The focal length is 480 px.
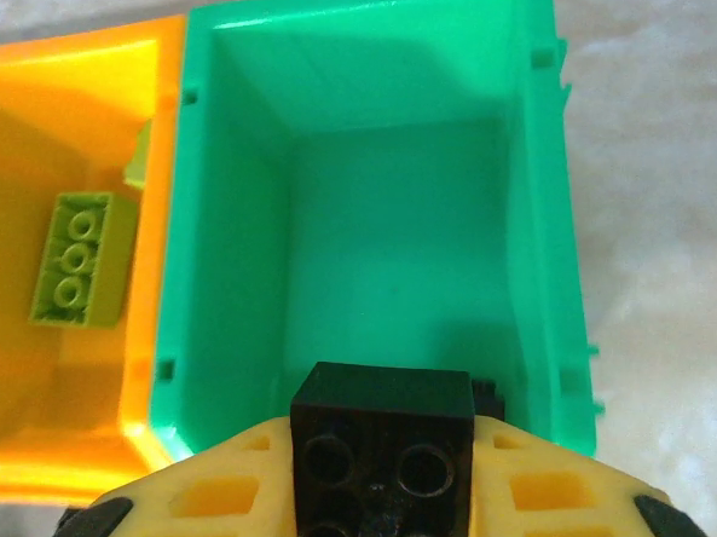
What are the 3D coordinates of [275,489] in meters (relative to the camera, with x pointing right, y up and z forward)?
(-0.012, -0.031, 0.067)

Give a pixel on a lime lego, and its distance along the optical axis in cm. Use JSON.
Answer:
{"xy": [82, 259], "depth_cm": 23.2}

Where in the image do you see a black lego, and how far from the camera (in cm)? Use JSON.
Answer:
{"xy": [381, 444], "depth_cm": 7.4}

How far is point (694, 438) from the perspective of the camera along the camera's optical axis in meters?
0.17

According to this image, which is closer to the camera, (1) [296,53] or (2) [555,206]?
(2) [555,206]

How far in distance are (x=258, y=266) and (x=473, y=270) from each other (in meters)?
0.09

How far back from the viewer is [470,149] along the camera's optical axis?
211mm

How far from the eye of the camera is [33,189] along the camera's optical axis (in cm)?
22.8

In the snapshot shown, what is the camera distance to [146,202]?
156 mm

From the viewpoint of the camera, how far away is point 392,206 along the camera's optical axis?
21.5cm

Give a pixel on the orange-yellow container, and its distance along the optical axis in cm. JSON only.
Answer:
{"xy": [55, 396], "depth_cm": 23.5}

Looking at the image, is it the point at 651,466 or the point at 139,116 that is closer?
the point at 651,466

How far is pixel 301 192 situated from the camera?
0.23 meters

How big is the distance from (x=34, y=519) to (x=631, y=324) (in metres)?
0.29

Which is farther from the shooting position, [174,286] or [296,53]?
[296,53]

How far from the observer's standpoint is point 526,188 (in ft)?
0.46

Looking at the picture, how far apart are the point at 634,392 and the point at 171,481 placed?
17.6 centimetres

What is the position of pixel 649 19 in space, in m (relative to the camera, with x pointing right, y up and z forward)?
(0.130, 0.111, 0.206)

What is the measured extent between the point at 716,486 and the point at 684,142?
134 mm

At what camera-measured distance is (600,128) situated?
0.20 meters
